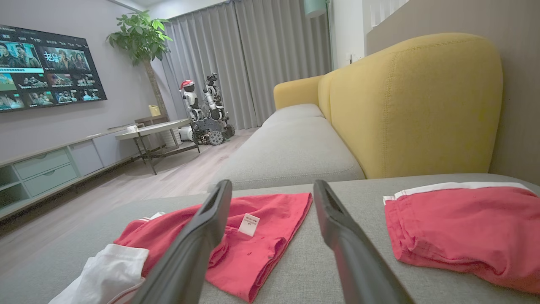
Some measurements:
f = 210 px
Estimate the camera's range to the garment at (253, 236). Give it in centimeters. 33.3 centimeters.
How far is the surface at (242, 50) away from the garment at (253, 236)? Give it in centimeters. 382.0 centimeters.
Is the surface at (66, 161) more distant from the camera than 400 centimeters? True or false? False.
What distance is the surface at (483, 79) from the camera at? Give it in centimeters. 46.5 centimeters.
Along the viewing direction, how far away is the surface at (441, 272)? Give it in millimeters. 232 millimeters.
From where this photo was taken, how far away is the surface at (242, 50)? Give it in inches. 137.3 inches.
